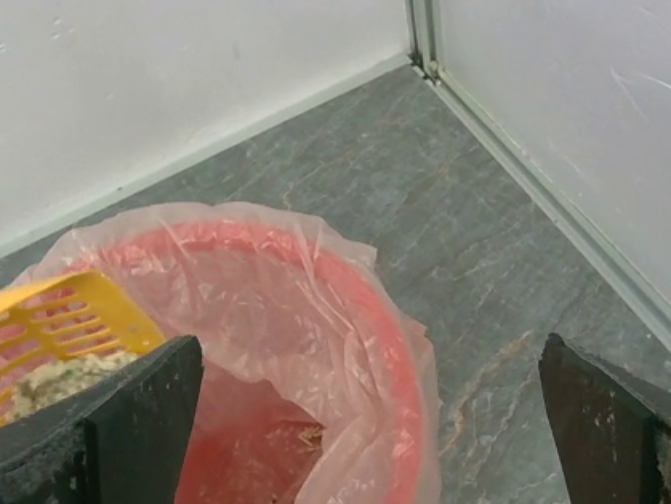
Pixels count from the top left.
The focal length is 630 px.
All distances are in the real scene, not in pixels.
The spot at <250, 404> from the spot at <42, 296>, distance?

About 26.8 centimeters.

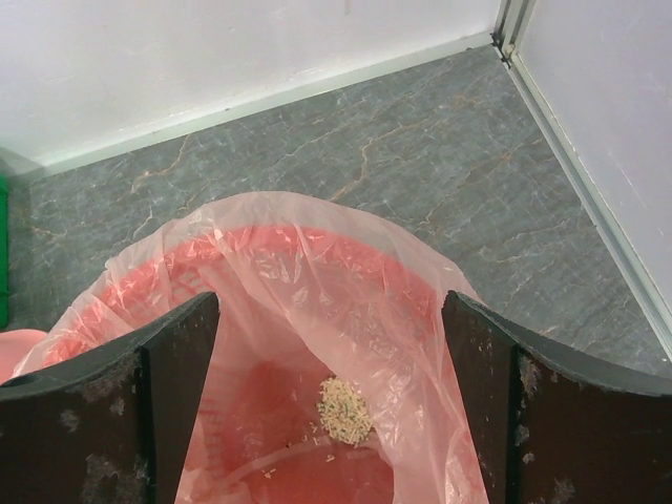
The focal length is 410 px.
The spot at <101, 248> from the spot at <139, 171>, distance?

About 11.1 centimeters.

